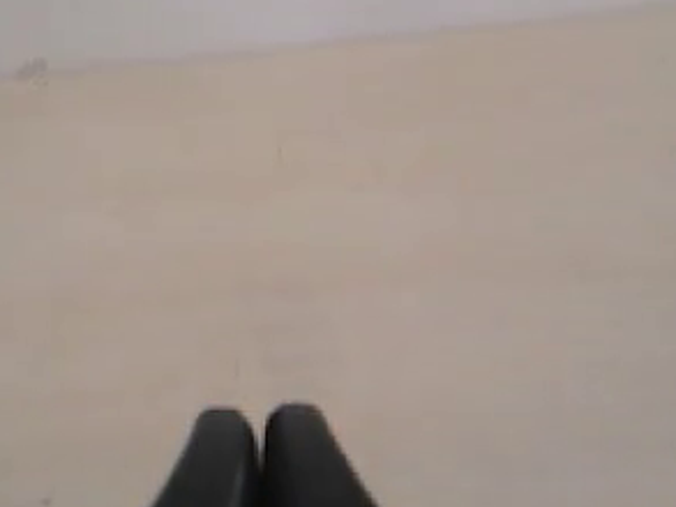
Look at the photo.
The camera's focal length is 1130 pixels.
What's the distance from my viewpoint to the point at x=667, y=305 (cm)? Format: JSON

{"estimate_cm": 43.2}

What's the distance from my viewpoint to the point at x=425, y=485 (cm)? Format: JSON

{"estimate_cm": 37.1}

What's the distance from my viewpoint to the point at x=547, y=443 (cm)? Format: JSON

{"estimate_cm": 38.0}

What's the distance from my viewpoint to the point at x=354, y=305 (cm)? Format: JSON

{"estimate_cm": 45.4}

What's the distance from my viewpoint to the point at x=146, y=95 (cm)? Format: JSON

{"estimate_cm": 63.9}

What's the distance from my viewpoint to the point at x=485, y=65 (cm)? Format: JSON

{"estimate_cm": 61.5}

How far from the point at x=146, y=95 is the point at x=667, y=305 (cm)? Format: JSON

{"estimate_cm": 32.9}

